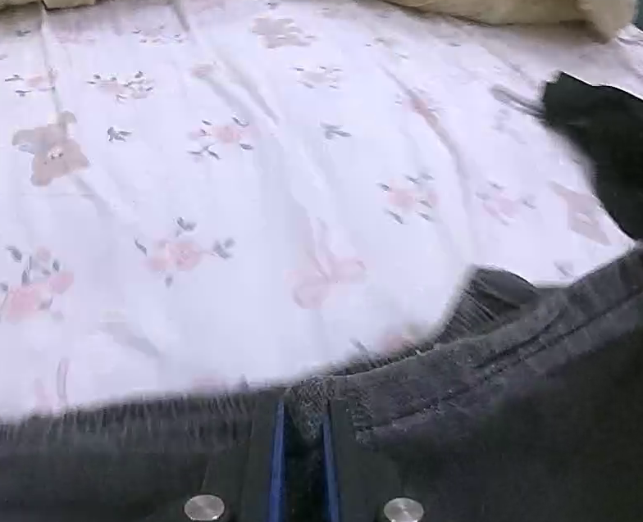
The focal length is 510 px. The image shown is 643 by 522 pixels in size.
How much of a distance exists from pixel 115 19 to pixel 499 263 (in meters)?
0.42

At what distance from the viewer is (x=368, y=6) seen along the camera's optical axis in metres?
0.54

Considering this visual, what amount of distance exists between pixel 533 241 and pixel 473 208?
51mm

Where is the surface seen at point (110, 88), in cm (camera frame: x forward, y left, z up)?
(35.7, 16.4, 13.8)

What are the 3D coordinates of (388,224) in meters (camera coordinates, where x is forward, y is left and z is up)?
(0.324, -0.043, 0.023)

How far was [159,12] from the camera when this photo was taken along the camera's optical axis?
0.45 m

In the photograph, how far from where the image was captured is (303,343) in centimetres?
26.5

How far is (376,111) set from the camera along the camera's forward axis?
0.40 metres

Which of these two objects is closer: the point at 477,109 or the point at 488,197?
the point at 488,197

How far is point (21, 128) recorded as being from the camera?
0.31 m

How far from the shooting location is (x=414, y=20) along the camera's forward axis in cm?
54.2

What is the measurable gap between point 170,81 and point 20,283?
0.21 meters

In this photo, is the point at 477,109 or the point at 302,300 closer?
the point at 302,300

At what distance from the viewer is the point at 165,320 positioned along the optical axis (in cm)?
25.5

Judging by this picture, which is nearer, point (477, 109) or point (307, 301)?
point (307, 301)

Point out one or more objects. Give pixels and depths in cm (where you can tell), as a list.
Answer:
- flowered bedsheet (150, 152): 32.2 cm
- dark grey pants (544, 464)

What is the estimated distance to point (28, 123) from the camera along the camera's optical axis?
313 millimetres

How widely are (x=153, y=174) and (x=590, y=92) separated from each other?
407mm
